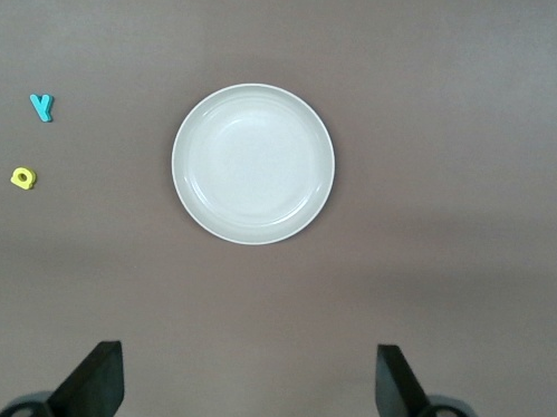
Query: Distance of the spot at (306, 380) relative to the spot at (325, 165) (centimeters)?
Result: Close to 31.2 cm.
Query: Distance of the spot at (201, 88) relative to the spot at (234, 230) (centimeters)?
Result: Close to 18.2 cm.
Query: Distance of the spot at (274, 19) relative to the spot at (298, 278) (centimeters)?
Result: Close to 33.1 cm.
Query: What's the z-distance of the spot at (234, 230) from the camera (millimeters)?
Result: Approximately 558 mm.
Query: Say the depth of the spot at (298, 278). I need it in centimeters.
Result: It's about 58.5 cm away.
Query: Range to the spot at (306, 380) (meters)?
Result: The spot at (306, 380) sits about 0.620 m away.
